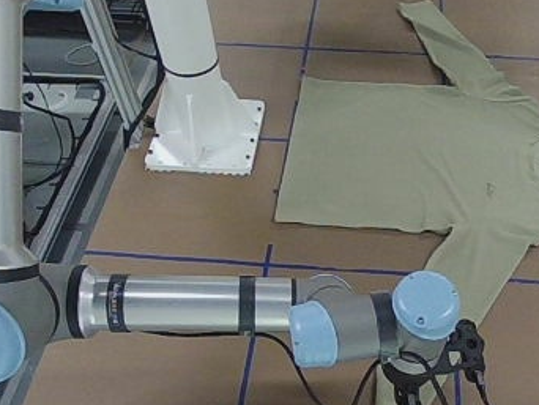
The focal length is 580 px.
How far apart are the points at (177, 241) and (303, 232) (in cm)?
28.0
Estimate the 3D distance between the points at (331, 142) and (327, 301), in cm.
88.6
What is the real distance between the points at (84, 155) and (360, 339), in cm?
224.4
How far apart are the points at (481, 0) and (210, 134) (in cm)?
105.2
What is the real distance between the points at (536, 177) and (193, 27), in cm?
84.3
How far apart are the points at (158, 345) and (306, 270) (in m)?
0.338
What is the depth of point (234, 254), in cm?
126.7
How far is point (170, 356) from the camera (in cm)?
112.2
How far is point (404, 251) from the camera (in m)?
1.271
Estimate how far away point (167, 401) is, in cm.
107.0
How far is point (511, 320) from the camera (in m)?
1.178
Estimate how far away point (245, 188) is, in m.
1.382
